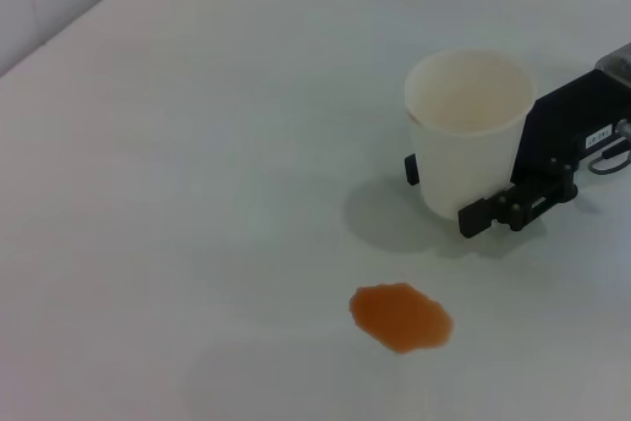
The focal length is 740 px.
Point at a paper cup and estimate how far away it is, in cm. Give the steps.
Location: (471, 98)
Opposite edges: (462, 50), (487, 196)
Apparent size = √((487 - 462)² + (196 - 50)²) = 148 px
True size ≈ 8.3 cm
Depth = focal length · true size / apparent size = 740 · 8.3 / 148 = 41.5 cm
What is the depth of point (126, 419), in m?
0.345
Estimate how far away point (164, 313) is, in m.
0.395
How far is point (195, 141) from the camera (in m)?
0.518
